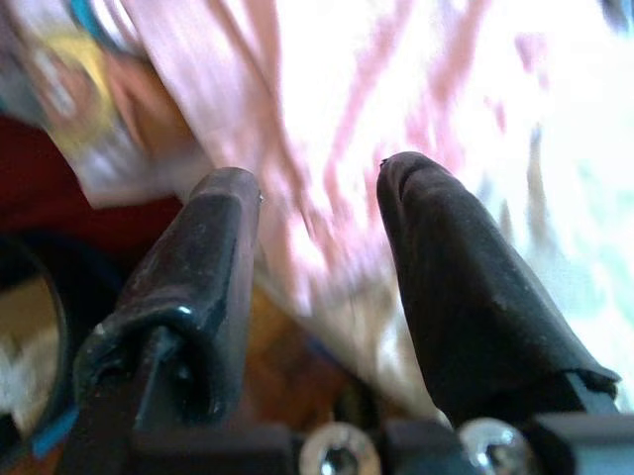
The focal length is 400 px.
Query: What's the z-distance of the surface at (419,27) from the camera?
Result: 0.248 m.
Query: How far apart are the surface at (59,98) and the surface at (617,441) in real space, point to point?
Result: 0.295 m.
Query: is the surface at (119,148) further away than 0.1 m from cam
Answer yes or no.
Result: Yes.
Query: how far away is the surface at (258,49) from the camera in this shot
Result: 0.234 m.
Query: Report the depth value at the surface at (249,57).
Result: 0.236 m.
Query: Find the depth of the surface at (79,379).
Result: 0.063 m.
Query: Say which is more distant from the camera: the surface at (59,98) or the surface at (617,441).
Result: The surface at (59,98).
Query: I want to know how far the surface at (249,57) is from the surface at (119,148).
Result: 0.106 m.
